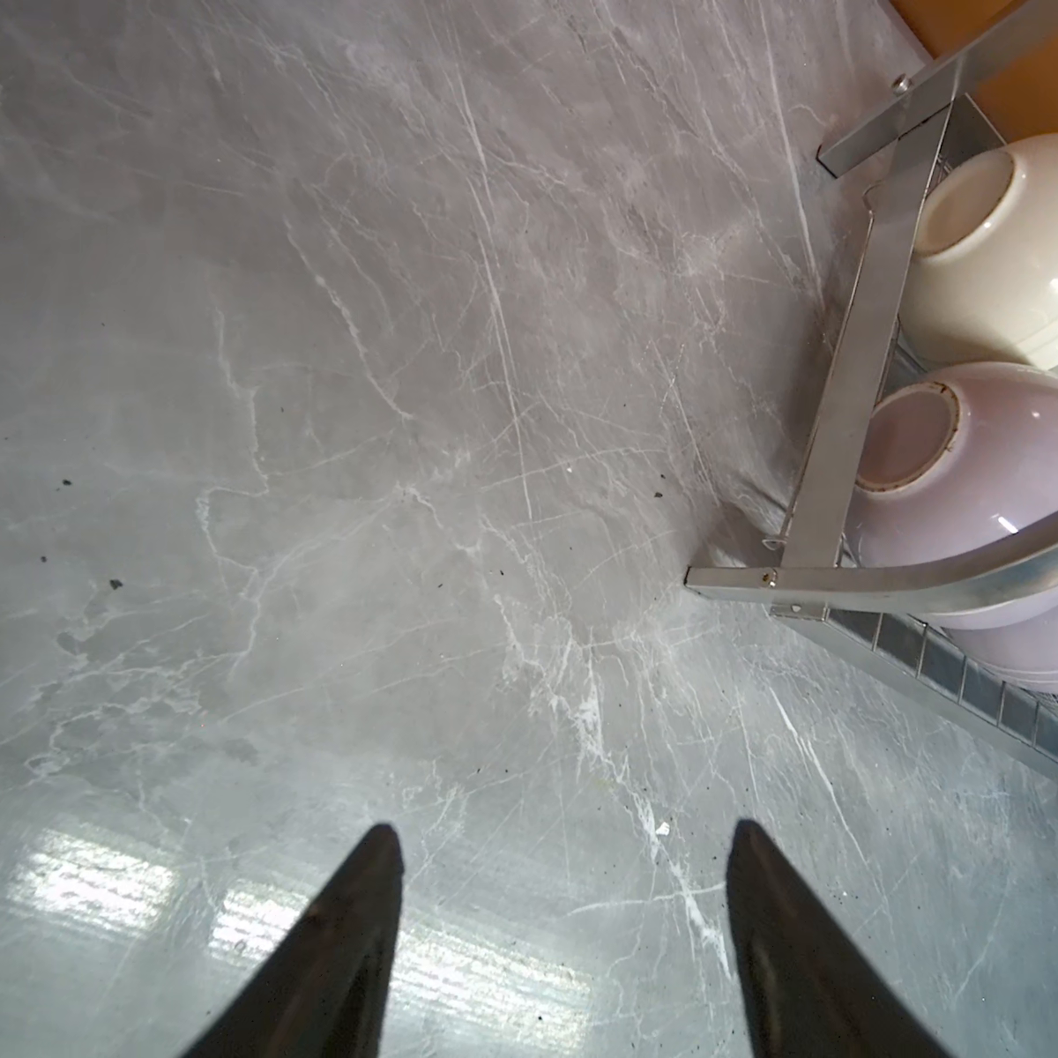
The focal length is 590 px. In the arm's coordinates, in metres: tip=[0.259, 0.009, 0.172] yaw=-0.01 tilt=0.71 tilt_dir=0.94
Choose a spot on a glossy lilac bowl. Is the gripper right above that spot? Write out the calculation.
Glossy lilac bowl: at (989, 443)
Spot straight below the gripper: (393, 690)
Gap right in the image ≈ 0.197 m
Gap up in the image ≈ 0.089 m
Image right, in the arm's axes = (cos(yaw), sin(yaw)) = (cos(-0.01), sin(-0.01)) = (1.000, -0.010)
Image up, in the arm's axes = (-sin(yaw), cos(yaw)) = (0.010, 1.000)
Move = gap right · image right + gap up · image up = 0.197 · (1.000, -0.010) + 0.089 · (0.010, 1.000) = (0.198, 0.087) m
Target = tip + move = (0.259, 0.009) + (0.198, 0.087) = (0.457, 0.096) m
Distance to move = √(0.198² + 0.087²) = 0.216 m
Lined up (within 0.02 m)? 0.216 ≥ 0.02, so no
